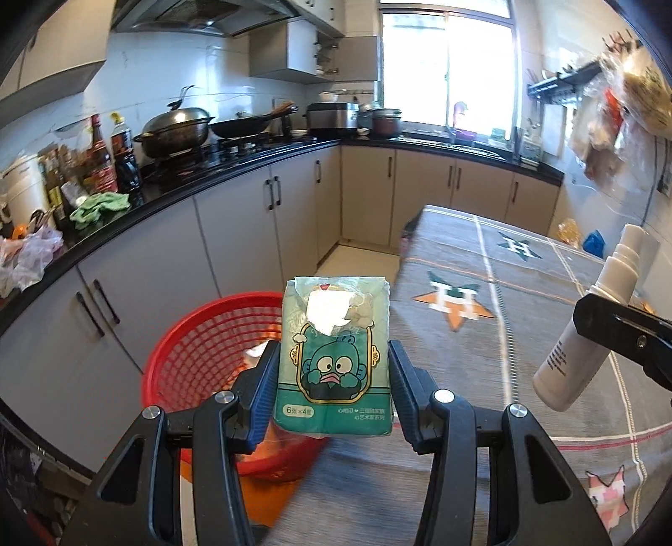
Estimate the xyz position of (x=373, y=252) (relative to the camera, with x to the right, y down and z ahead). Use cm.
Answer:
(26.4, -14.5, 182.0)

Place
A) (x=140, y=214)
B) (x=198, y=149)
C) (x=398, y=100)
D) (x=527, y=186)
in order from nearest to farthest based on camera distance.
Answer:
(x=140, y=214) → (x=198, y=149) → (x=527, y=186) → (x=398, y=100)

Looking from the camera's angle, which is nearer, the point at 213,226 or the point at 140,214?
the point at 140,214

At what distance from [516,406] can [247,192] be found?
947 millimetres

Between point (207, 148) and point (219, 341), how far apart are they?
49.42 inches

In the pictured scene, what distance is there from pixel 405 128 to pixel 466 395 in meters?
2.116

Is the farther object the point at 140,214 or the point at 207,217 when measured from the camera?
the point at 207,217

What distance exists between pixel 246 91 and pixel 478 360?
180.4 cm

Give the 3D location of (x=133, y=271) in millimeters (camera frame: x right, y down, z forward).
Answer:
(-504, -8, 497)

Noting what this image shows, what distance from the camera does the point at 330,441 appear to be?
157 millimetres

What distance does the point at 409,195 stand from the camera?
5.000 ft

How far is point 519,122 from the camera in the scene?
1.326 meters

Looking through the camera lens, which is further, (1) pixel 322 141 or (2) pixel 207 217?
(1) pixel 322 141

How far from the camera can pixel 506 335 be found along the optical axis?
241mm

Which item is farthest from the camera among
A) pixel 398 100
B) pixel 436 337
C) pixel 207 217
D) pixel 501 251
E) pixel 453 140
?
pixel 398 100

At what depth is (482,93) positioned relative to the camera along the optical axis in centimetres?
140.4

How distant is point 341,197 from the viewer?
5.644 feet

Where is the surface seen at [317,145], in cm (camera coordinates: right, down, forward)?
(-9.5, -67.3, 124.5)

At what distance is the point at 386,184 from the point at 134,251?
1.425 m

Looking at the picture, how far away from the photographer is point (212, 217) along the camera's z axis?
28.80 inches

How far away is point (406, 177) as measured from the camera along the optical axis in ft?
4.843

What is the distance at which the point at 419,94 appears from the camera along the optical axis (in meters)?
1.635

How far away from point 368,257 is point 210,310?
1.548m
